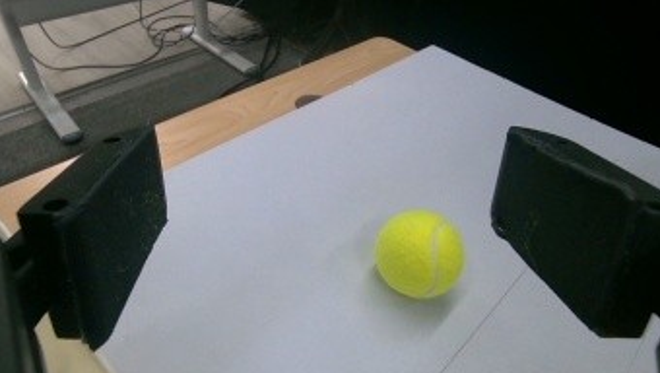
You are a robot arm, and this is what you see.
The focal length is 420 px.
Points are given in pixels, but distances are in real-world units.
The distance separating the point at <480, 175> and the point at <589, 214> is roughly 40.6 centimeters.
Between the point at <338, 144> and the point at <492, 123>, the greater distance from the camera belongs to the point at <492, 123>.
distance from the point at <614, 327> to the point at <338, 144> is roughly 40.5 centimeters
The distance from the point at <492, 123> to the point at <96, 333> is 54.5 centimeters.
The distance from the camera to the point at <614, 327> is 7.6 centimeters.
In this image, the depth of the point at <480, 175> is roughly 46.6 centimeters.
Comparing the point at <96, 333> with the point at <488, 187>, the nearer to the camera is the point at <96, 333>.
